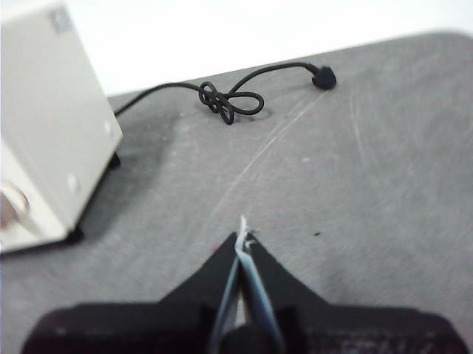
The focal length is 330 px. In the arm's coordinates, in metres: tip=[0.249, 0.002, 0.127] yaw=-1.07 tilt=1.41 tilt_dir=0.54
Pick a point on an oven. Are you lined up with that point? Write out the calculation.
Oven: at (44, 125)
Where the gripper would land if lowered vertically: below the picture
Gap right in the picture ~ -0.181 m
Gap up in the picture ~ 0.184 m
Picture right, in the arm's axes = (cos(yaw), sin(yaw)) = (cos(-1.07), sin(-1.07)) = (0.480, -0.877)
Picture up, in the arm's axes = (-sin(yaw), cos(yaw)) = (0.877, 0.480)
Move = gap right * picture right + gap up * picture up = -0.181 * (0.480, -0.877) + 0.184 * (0.877, 0.480) = (0.074, 0.247) m
Target = tip + move = (0.249, 0.002) + (0.074, 0.247) = (0.323, 0.249) m
Length of the move = sqrt(0.074**2 + 0.247**2) = 0.258 m
Lined up (within 0.02 m)? 0.258 >= 0.02, so no
